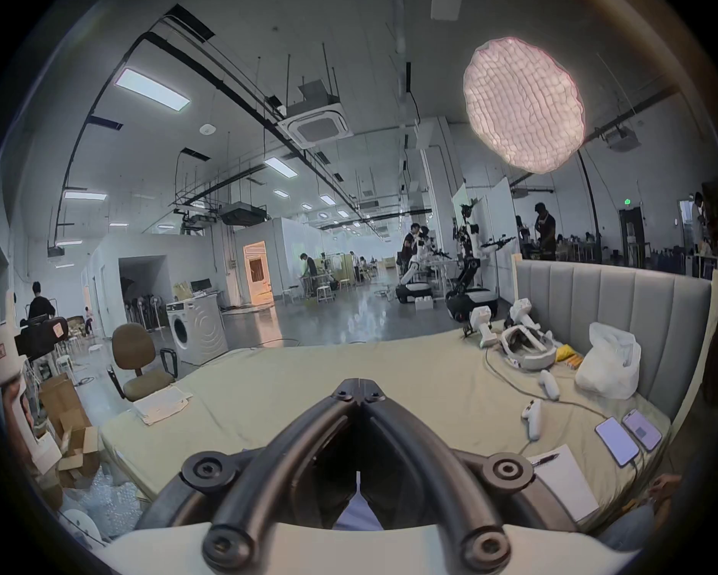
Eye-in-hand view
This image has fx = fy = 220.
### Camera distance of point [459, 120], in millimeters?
5126 mm.

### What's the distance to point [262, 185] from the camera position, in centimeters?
736.8 cm.

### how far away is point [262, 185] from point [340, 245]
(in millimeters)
3979 mm.

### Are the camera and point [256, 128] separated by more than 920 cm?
No.

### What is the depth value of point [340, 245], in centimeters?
783.5 cm.

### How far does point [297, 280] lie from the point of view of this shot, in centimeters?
737.1 cm.

